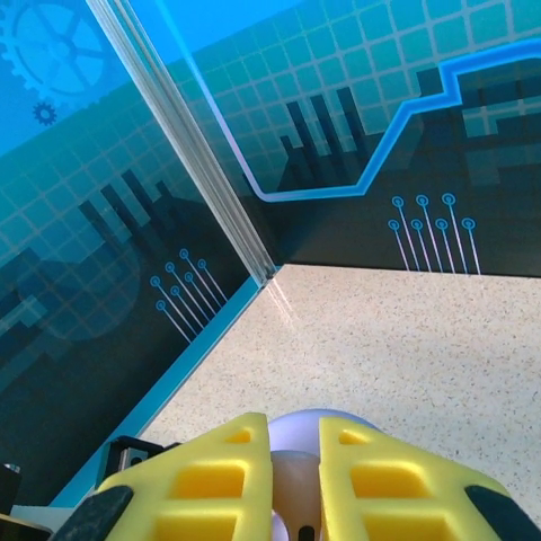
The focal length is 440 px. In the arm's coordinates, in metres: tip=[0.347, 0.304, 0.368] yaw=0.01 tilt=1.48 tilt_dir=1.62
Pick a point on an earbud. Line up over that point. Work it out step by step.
Earbud: pixel (299, 488)
Going straight down, the gripper lands: below the image
Offset right in the image: about 0.001 m
Offset up in the image: about -0.011 m (as if seen from straight overhead; perspective puts the point's pixel above the landing spot)
Image right, in the arm's axes = (cos(yaw), sin(yaw)) = (cos(0.01), sin(0.01)) = (1.000, 0.010)
Image up, in the arm's axes = (-sin(yaw), cos(yaw)) = (-0.010, 1.000)
Move = offset right * image right + offset up * image up = 0.001 * (1.000, 0.010) + (-0.011) * (-0.010, 1.000) = (0.001, -0.011) m
New position = tip + move = (0.347, 0.304) + (0.001, -0.011) = (0.348, 0.293) m
Distance to move = sqrt(0.001^2 + (-0.011)^2) = 0.011 m
Lined up already (within 0.02 m)? 0.011 < 0.02, so yes
